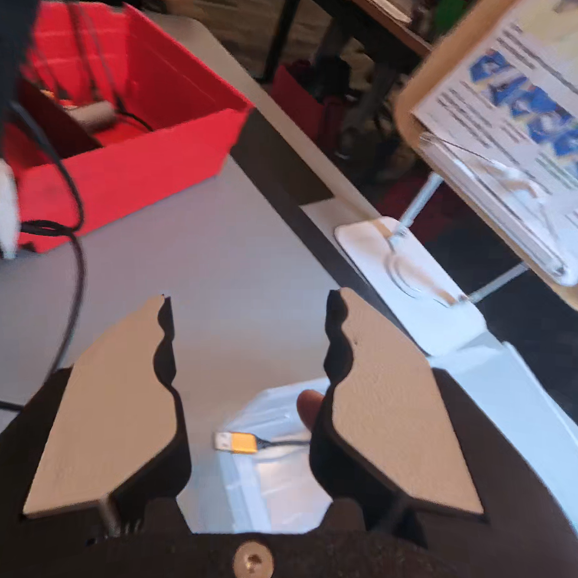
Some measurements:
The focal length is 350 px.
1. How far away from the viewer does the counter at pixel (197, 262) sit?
Approximately 38.8 cm
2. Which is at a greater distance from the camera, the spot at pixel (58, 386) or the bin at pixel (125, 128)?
The bin at pixel (125, 128)
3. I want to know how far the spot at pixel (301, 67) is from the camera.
Approximately 216.1 cm
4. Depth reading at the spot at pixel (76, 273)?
Approximately 31.5 cm
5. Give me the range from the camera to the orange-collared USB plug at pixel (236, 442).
Approximately 23.2 cm
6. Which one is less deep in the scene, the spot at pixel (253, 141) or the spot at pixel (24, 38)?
The spot at pixel (24, 38)
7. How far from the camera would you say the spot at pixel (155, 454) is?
Approximately 6.3 cm
